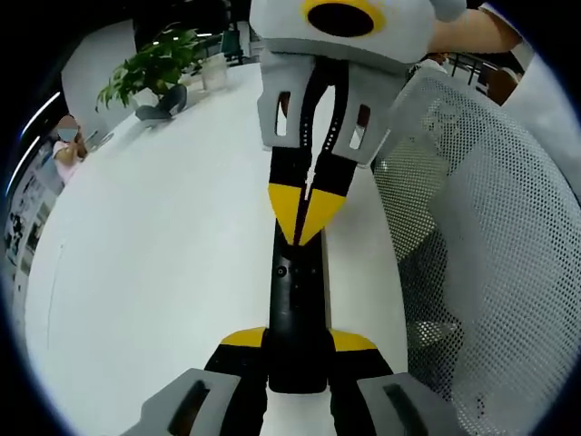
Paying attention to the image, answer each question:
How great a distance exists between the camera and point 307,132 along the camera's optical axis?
0.354ft

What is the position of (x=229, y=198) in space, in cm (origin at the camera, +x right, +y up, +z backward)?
(-7.8, 3.8, -19.9)

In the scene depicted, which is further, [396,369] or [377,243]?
[377,243]

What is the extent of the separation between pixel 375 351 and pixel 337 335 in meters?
0.025

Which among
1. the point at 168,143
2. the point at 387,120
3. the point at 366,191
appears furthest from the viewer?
the point at 168,143

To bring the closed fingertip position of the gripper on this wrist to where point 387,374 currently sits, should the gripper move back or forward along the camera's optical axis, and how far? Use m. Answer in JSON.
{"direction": "back", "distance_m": 0.067}

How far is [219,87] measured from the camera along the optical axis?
0.462 m

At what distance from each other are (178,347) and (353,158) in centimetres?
19.7

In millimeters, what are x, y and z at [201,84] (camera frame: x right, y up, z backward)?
(-399, 601, -527)

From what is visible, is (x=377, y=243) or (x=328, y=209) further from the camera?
(x=377, y=243)

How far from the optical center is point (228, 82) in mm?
553

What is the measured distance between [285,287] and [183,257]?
105mm

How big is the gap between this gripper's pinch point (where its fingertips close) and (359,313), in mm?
53

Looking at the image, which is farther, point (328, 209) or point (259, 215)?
point (259, 215)

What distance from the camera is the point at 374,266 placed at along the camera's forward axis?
0.158 meters

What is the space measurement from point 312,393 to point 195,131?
1.423 ft

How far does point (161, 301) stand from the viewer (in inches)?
5.36

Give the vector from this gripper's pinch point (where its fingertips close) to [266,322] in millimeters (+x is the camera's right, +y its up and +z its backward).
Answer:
(-23, -17, -10)

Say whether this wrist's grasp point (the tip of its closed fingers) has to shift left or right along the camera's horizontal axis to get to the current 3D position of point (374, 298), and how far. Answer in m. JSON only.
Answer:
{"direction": "right", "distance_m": 0.063}

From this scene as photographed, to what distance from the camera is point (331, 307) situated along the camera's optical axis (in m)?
0.140

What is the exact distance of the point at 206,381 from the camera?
4.9cm

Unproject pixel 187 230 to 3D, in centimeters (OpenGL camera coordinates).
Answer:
(-11.8, 0.3, -17.7)

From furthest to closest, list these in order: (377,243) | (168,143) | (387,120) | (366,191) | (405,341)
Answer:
(168,143) > (366,191) > (377,243) > (405,341) > (387,120)

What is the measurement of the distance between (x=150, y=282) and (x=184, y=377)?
0.143m

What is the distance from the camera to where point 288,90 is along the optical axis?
0.296ft

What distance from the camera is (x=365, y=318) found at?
0.134 meters

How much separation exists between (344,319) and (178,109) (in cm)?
61.9
